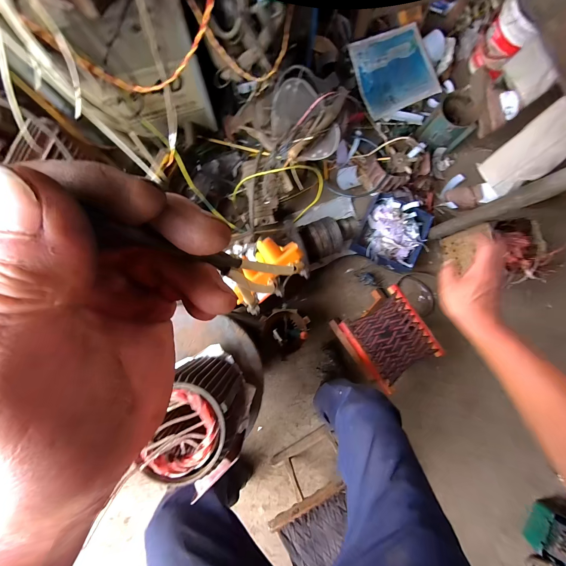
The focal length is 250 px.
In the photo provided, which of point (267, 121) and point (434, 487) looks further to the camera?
point (434, 487)

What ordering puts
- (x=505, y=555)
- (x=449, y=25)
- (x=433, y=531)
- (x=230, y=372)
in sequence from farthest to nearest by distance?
(x=449, y=25) → (x=505, y=555) → (x=230, y=372) → (x=433, y=531)

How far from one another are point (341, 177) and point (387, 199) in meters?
0.212

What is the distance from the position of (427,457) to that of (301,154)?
127.7 centimetres

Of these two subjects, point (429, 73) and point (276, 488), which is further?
point (429, 73)

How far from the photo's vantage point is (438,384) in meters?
1.010

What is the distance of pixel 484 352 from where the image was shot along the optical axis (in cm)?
35.2

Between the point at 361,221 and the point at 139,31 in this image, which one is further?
the point at 361,221

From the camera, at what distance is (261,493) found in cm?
92.6

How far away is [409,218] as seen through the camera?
962 mm

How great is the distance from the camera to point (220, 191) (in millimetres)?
1054

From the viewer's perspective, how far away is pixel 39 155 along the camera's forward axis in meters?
0.692

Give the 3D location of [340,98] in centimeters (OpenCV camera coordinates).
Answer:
(18.9, -61.3, 81.7)

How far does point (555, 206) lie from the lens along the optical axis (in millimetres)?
790

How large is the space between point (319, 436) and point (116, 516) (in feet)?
2.624

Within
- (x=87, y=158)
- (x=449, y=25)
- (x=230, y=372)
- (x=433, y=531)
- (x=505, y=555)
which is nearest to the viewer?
(x=433, y=531)

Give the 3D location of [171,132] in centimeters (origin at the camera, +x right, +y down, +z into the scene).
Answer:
(-33.0, -44.4, 72.5)

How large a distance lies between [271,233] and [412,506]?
0.776m

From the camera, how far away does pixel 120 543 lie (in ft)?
2.901

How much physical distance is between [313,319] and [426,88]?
1.088 metres

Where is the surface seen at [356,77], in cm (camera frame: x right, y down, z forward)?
(29.7, -82.6, 99.0)

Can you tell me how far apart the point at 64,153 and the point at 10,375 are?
92.0cm

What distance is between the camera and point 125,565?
0.878 metres
